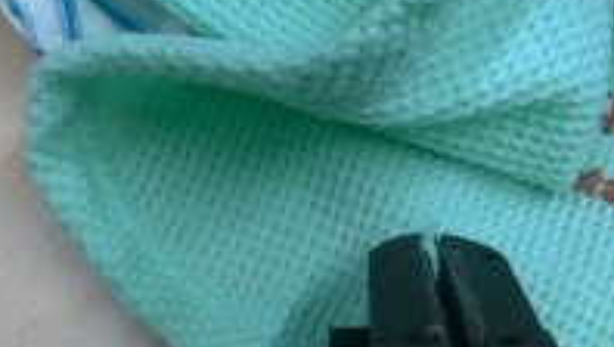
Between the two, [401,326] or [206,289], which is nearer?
[401,326]

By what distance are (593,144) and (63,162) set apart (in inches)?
3.01

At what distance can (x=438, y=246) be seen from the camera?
9.6cm

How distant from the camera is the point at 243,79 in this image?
0.087 meters

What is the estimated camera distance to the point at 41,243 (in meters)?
0.118

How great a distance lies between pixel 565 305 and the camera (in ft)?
0.309

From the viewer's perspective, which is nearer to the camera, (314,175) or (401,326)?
(401,326)

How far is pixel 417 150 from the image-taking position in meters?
0.102

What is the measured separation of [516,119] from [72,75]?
0.198 ft

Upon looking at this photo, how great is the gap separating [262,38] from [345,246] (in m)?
0.034

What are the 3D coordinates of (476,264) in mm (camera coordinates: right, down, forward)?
(23, 12, 88)

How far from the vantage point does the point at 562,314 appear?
94mm

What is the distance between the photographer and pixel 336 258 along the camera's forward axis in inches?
3.83

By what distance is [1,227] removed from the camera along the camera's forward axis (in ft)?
0.391

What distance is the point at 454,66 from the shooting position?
0.092m

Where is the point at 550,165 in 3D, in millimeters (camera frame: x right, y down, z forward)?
(36, -1, 98)

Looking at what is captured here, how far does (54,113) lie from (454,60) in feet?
0.175

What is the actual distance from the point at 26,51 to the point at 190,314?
0.069m

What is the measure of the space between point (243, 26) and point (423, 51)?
0.099 feet

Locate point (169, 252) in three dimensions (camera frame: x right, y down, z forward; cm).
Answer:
(-1.9, 1.2, 9.8)
